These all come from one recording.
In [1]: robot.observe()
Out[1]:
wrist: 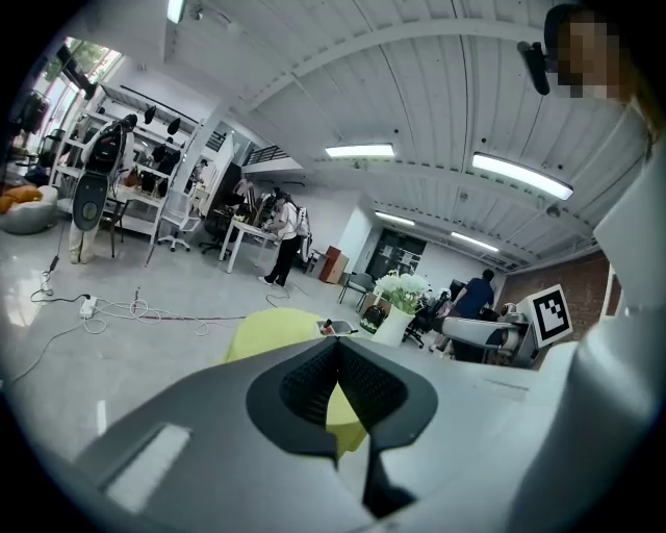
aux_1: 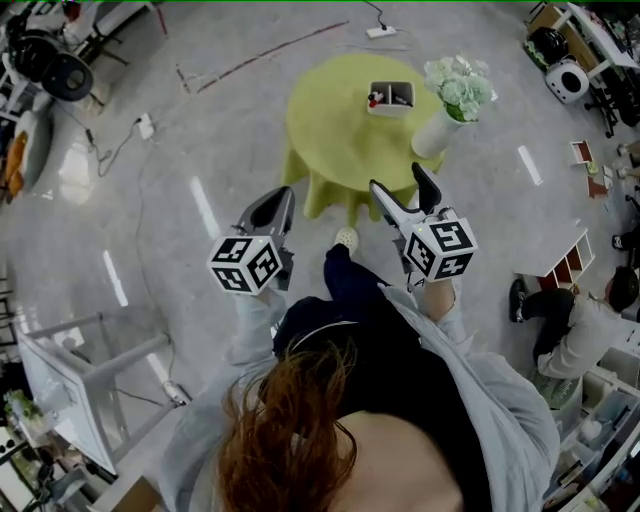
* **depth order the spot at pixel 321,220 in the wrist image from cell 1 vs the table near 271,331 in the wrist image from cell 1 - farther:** spot at pixel 321,220 in the wrist image from cell 1
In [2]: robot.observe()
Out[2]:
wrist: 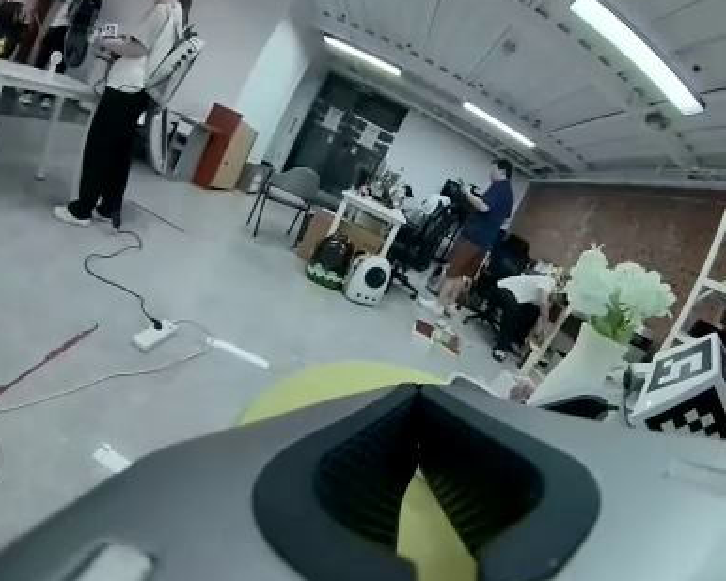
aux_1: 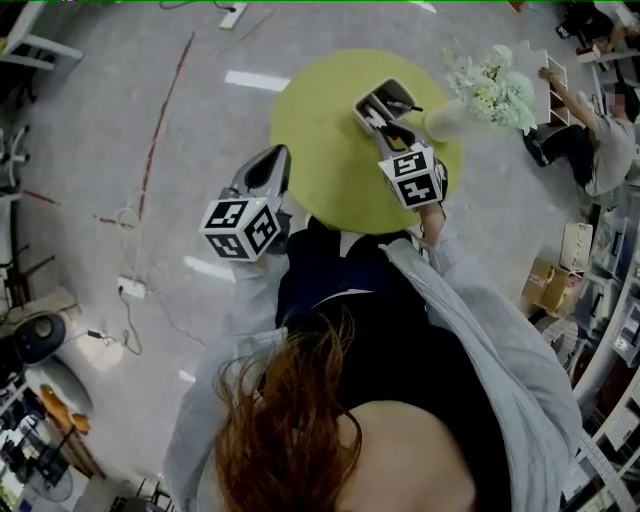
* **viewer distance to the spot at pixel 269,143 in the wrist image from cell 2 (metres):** 4.4
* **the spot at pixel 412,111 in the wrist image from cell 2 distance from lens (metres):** 4.2
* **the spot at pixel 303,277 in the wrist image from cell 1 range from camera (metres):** 3.8
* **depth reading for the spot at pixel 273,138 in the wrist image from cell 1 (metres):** 2.7
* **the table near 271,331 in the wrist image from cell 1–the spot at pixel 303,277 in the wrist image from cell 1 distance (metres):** 3.4
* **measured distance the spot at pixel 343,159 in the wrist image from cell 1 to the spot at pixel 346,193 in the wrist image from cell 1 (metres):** 1.4
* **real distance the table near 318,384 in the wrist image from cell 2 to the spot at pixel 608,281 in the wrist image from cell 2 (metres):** 0.4
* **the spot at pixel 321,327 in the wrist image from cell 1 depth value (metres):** 0.5
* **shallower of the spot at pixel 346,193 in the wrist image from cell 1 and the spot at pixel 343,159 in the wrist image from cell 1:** spot at pixel 343,159 in the wrist image from cell 1
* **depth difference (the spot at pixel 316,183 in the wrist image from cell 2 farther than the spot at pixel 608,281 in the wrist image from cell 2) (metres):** 2.3
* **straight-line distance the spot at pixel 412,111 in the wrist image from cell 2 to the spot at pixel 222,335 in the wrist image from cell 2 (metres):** 4.6
